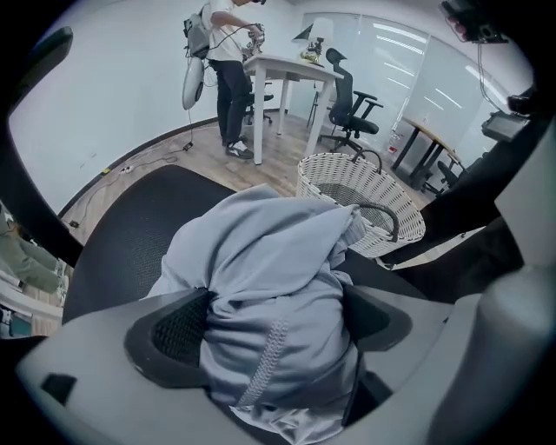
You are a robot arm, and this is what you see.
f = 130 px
Which one is closer to the lens, the surface at (302, 105) or the surface at (209, 172), in this image?
the surface at (209, 172)
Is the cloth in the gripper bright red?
No, the cloth is a greyish blue.
closer one? the surface at (300, 157) / the wicker basket at (347, 187)
the wicker basket at (347, 187)
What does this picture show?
A gripper holds a bunched grey-blue cloth over a black chair, with a white woven basket nearby and a person standing at a white table in the background.
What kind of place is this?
An office-like room with a wood-look floor
